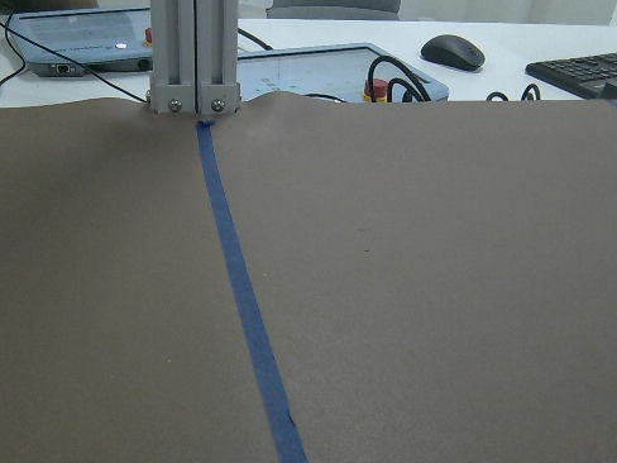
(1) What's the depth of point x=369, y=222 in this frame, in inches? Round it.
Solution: Point x=369, y=222 sits about 14 in away.
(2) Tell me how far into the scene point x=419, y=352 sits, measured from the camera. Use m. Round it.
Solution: About 0.26 m.
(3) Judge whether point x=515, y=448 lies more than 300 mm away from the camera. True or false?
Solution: False
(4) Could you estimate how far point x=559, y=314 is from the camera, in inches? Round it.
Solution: Roughly 12 in.
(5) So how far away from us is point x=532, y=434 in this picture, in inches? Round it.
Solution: Its depth is about 9 in.
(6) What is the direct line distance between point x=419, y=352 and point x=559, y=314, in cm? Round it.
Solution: I'd say 8 cm.
